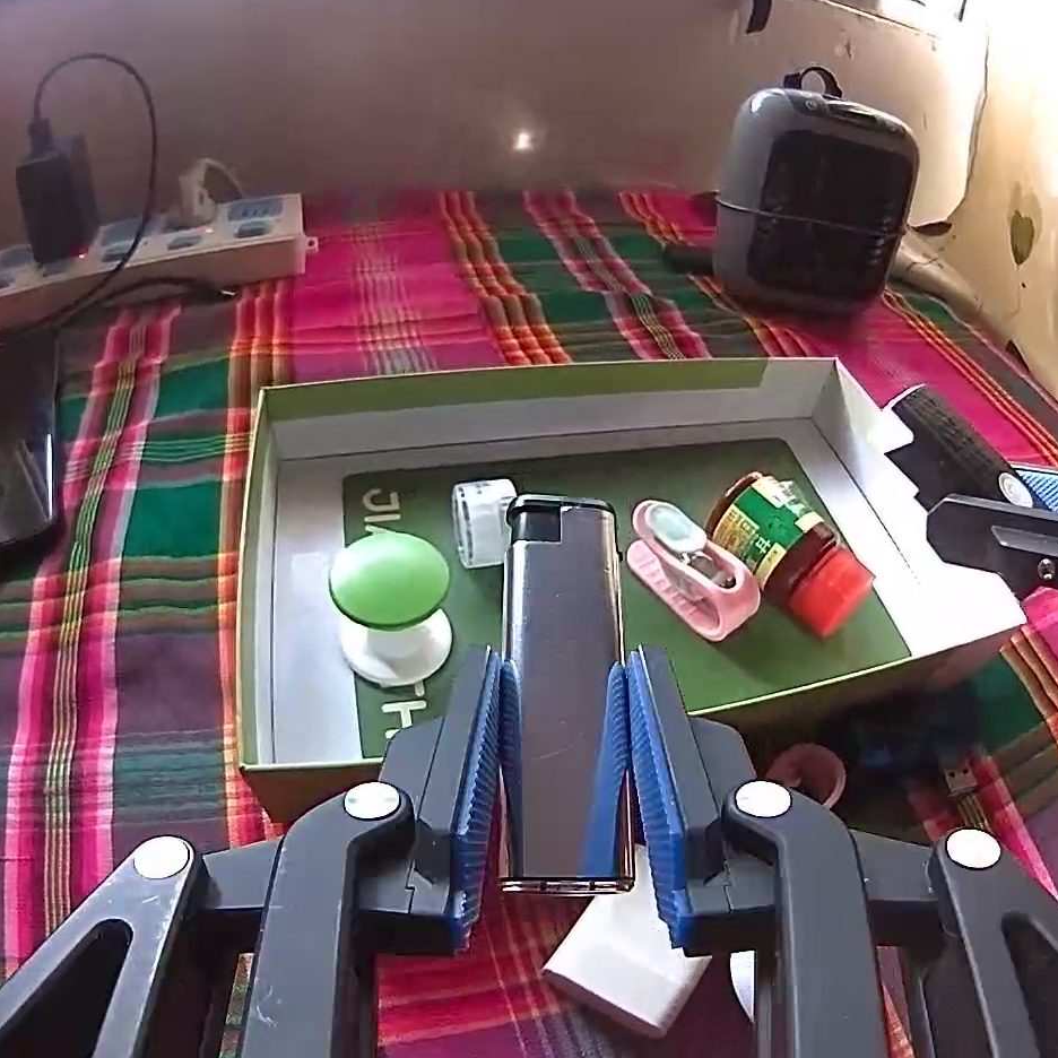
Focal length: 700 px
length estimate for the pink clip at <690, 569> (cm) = 5
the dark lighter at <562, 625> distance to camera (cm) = 12
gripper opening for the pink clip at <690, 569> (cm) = 3
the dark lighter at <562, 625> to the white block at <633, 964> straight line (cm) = 8
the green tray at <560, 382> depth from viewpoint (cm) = 26
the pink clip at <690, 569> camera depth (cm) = 21
